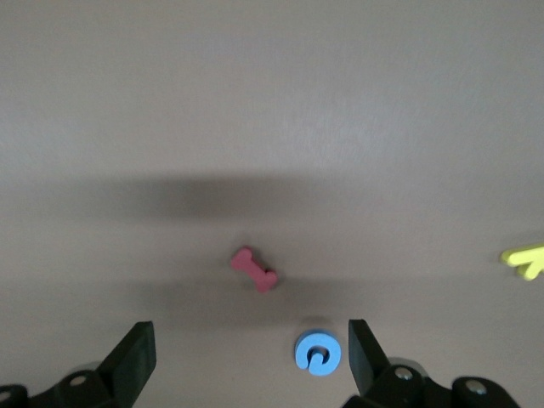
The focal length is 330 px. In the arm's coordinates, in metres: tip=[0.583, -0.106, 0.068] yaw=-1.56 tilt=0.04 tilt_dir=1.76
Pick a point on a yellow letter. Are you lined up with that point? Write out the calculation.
Yellow letter: at (527, 259)
Going straight down, the gripper lands at: (260, 281)
Offset right in the picture ≈ 0.181 m
Offset up in the picture ≈ 0.013 m
Picture right, in the arm's axes = (cos(yaw), sin(yaw)) = (cos(-1.56), sin(-1.56)) = (0.011, -1.000)
Picture up, in the arm's axes = (-sin(yaw), cos(yaw)) = (1.000, 0.011)
Move = offset right × picture right + offset up × picture up = 0.181 × (0.011, -1.000) + 0.013 × (1.000, 0.011) = (0.015, -0.181) m
New position = tip + move = (0.583, -0.106) + (0.015, -0.181) = (0.598, -0.287) m
Distance to move = √(0.015² + (-0.181)²) = 0.182 m
Lined up (within 0.02 m)? 0.182 ≥ 0.02, so no
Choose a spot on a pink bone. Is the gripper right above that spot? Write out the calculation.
Pink bone: at (254, 270)
Going straight down, the gripper lands at: (260, 281)
Offset right in the picture ≈ -0.004 m
Offset up in the picture ≈ 0.008 m
Picture right, in the arm's axes = (cos(yaw), sin(yaw)) = (cos(-1.56), sin(-1.56)) = (0.011, -1.000)
Picture up, in the arm's axes = (-sin(yaw), cos(yaw)) = (1.000, 0.011)
Move = offset right × picture right + offset up × picture up = -0.004 × (0.011, -1.000) + 0.008 × (1.000, 0.011) = (0.008, 0.004) m
New position = tip + move = (0.583, -0.106) + (0.008, 0.004) = (0.591, -0.102) m
Distance to move = √(0.008² + 0.004²) = 0.009 m
Lined up (within 0.02 m)? 0.009 < 0.02, so yes
